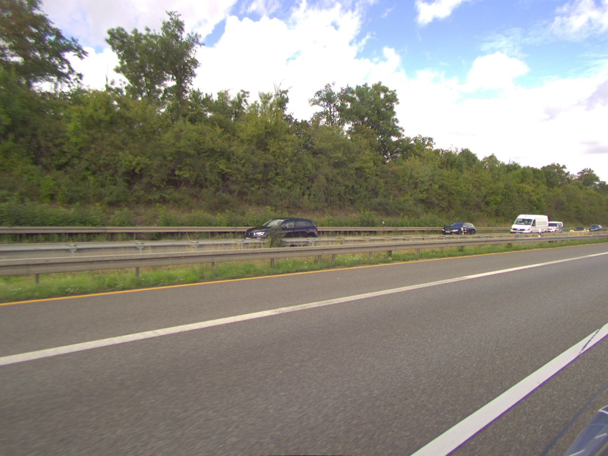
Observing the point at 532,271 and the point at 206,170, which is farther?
the point at 206,170

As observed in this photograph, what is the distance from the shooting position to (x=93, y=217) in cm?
2043

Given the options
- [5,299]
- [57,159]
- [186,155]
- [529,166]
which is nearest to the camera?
[5,299]

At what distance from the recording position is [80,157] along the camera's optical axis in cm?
2327

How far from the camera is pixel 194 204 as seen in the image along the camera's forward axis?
26.3 meters

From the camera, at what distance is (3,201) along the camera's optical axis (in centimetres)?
1976

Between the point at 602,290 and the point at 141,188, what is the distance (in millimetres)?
23946

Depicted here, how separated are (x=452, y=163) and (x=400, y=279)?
59563 mm

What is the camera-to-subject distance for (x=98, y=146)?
79.7 ft

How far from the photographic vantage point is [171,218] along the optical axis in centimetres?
2334

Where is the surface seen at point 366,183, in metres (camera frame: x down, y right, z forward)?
(-4.48, 6.60, 39.42)

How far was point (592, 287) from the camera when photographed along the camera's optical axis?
9004mm

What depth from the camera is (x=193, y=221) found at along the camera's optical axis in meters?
24.3

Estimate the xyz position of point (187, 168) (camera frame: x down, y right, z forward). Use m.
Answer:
(-4.07, -8.24, 26.67)

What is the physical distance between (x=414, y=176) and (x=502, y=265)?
117ft

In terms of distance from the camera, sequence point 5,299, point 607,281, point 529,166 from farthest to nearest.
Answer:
point 529,166, point 607,281, point 5,299

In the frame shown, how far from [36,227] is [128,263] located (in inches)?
527

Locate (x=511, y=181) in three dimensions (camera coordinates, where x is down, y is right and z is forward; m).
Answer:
(-7.53, 35.01, 63.13)

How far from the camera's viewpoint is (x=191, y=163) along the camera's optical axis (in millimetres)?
27176

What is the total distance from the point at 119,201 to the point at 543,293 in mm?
22851

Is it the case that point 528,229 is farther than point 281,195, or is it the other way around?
point 528,229

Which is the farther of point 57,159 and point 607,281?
point 57,159

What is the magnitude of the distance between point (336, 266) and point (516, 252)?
40.0ft
